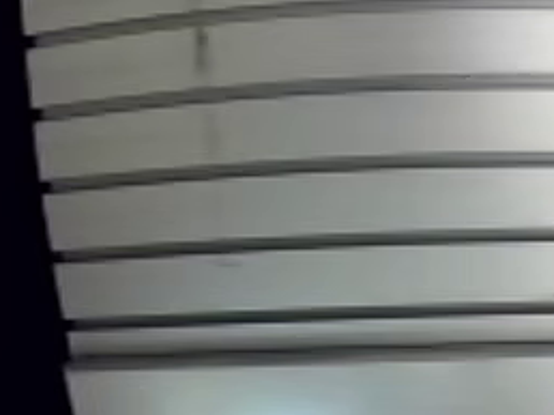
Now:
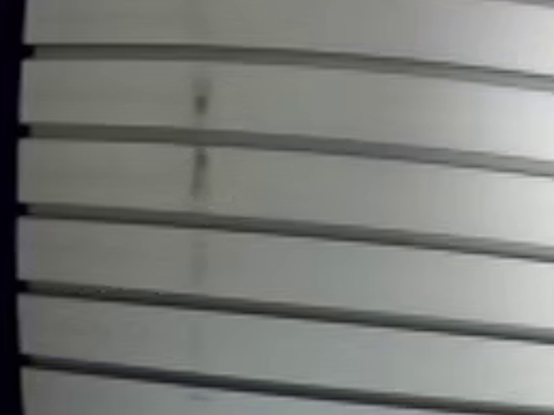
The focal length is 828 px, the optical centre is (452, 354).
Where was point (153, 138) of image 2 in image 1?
[153, 27]
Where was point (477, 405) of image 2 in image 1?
[494, 234]
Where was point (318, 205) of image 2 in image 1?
[318, 63]
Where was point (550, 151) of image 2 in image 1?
out of view
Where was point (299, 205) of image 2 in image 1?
[299, 65]
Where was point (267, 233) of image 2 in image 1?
[272, 96]
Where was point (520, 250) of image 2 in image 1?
[515, 80]
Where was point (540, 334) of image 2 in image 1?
[544, 158]
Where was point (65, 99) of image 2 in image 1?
[65, 6]
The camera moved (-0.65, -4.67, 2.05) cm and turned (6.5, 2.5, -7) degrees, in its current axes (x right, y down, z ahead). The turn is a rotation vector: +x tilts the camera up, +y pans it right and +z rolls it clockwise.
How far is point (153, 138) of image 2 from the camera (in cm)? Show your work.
Match in image 1: (153, 27)
Lens distortion: too large to triangulate
Estimated depth ≈ 46.1 cm
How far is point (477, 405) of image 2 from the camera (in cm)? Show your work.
Match in image 1: (494, 234)
Lens distortion: small
With the camera's turn undone = (494, 234) rotated by (-6.5, -2.5, 7) degrees = (466, 332)
Parallax in y = 332 − 405 = -73 px
Pixels from centre = 332 − 354 = -22 px
Depth = (focal length × move down − pixels from centre × move ahead) / parallax = (828 × (-4.67) − (-22) × 2.05) / (-73) = (-3866.76 − (-45.1)) / (-73) = -3821.66 / (-73) = 52.4 cm
